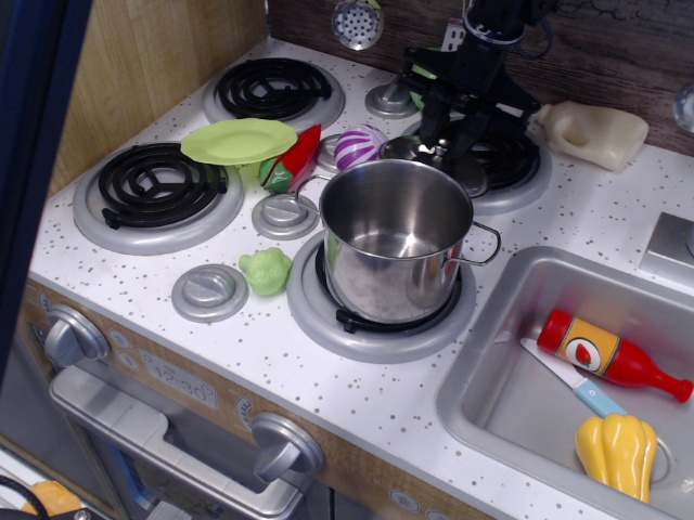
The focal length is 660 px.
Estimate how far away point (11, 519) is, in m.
0.26
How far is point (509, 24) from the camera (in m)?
0.41
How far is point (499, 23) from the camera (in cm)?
41.4
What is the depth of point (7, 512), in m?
0.26
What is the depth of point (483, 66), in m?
0.44
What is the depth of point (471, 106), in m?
0.48
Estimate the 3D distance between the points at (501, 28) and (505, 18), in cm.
0.7
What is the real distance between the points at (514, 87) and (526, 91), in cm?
0.9
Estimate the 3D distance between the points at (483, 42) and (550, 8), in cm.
4.8
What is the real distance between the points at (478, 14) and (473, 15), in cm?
0.4
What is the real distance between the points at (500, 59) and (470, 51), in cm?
2.1
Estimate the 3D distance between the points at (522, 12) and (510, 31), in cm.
1.3
